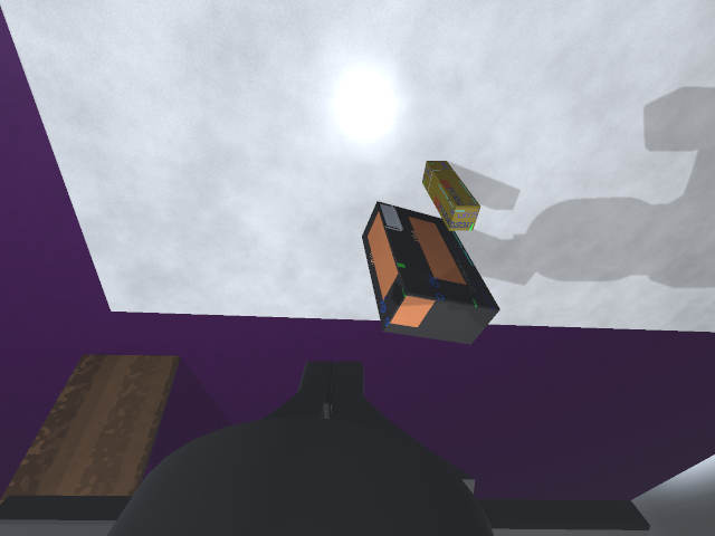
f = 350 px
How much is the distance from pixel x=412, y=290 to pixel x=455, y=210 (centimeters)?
about 5.1 cm

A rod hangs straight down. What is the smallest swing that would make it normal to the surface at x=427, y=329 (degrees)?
about 0°

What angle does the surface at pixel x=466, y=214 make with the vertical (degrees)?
about 90°

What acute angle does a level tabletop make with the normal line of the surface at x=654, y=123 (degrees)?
about 90°

